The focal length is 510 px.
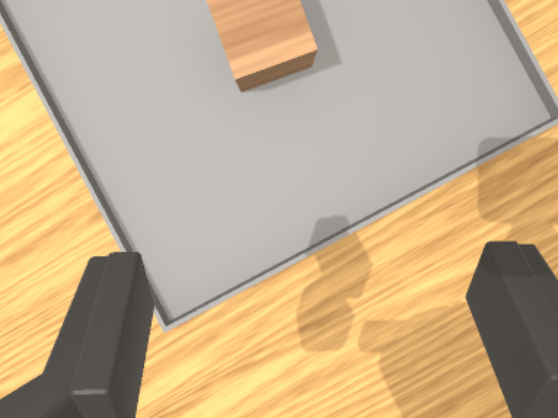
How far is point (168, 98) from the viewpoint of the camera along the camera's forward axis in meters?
0.252

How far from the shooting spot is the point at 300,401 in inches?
10.57

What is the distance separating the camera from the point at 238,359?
26.7cm

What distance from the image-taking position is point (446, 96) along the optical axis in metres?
0.253

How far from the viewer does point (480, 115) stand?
0.833 ft

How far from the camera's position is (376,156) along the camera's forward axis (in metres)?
0.255

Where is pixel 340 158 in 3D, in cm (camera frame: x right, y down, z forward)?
(3.1, -2.6, 25.5)

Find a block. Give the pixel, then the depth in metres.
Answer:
(262,29), 0.213 metres

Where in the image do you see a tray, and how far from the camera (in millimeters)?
[293, 140], 254 millimeters

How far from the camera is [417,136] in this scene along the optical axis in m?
0.255

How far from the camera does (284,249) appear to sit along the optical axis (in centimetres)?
25.9

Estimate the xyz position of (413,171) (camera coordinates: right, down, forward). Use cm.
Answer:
(6.7, -2.0, 25.6)
